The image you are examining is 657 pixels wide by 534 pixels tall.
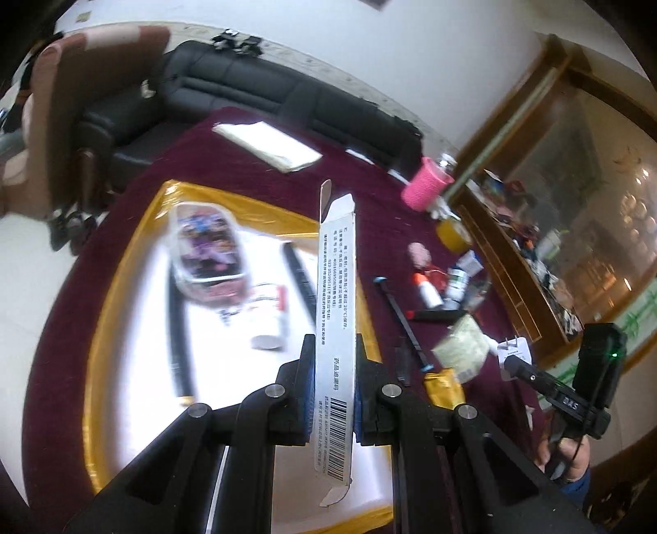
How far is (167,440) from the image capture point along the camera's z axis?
49 millimetres

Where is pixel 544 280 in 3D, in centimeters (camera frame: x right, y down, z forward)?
(106.4, 1.0, 91.7)

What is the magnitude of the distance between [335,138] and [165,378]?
1.499 m

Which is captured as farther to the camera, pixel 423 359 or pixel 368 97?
pixel 368 97

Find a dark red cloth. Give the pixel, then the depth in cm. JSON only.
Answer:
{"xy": [342, 170], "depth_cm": 55.6}

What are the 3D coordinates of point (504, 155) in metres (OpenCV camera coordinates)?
(1.150, -0.812, 1.216)

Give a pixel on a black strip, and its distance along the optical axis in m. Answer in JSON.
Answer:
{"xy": [403, 316], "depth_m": 0.319}

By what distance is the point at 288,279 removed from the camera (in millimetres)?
264

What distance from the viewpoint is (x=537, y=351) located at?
0.835m

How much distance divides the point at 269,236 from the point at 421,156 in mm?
1635

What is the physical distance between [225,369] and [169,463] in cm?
13.5

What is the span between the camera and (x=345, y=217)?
9.8 centimetres

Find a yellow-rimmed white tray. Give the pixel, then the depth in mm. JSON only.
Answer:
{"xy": [119, 296], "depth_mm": 140}

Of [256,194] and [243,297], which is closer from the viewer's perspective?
[243,297]

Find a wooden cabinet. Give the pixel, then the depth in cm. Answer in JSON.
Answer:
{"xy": [508, 268], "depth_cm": 105.4}

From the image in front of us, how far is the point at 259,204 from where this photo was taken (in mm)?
256

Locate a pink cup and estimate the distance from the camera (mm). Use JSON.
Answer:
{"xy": [425, 185], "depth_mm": 590}

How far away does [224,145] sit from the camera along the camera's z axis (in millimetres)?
366

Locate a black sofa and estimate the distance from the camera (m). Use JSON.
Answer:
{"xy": [246, 95], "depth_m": 1.026}

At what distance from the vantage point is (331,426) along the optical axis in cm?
8.2

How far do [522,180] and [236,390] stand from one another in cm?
184.0

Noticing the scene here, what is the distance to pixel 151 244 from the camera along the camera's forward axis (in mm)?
194

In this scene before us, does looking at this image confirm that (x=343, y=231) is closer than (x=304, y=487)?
Yes
